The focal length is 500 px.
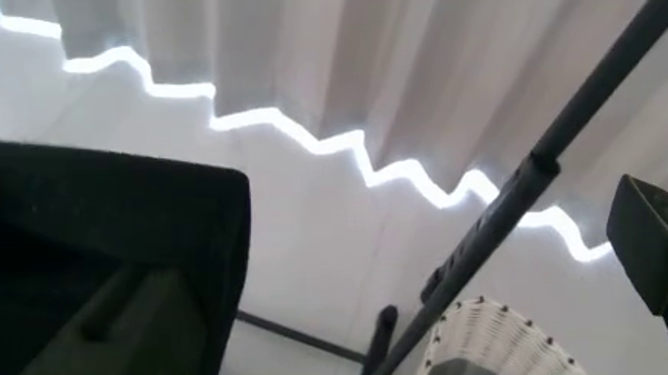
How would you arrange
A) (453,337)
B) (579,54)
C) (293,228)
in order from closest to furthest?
(453,337)
(579,54)
(293,228)

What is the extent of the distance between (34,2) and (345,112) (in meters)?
0.785

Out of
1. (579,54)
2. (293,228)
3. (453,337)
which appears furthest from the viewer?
(293,228)

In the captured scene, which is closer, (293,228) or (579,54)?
(579,54)

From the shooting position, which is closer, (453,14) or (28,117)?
(453,14)

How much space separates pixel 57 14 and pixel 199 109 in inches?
15.07

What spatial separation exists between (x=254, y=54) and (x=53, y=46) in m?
0.525

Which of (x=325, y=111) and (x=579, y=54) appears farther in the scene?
(x=325, y=111)

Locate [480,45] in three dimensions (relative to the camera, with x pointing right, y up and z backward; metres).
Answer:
(0.288, 0.279, -0.952)

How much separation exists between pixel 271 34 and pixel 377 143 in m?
0.358

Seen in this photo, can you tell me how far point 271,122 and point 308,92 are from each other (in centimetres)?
13.1

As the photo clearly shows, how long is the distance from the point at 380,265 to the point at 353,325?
0.521ft

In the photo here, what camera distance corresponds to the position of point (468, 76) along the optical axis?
1.018m

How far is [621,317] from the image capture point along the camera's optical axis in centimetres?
114.9

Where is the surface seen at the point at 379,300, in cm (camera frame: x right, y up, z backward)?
(10.2, -24.7, -108.5)

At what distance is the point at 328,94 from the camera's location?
120.1cm

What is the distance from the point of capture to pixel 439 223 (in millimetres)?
1219

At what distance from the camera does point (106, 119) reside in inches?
48.48

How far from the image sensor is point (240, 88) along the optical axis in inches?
50.57

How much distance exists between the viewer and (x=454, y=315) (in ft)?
2.040

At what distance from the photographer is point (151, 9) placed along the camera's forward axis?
3.913 feet

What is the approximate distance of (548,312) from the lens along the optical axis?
1.127 m

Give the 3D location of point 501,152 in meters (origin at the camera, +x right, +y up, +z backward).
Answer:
(0.400, 0.084, -1.156)
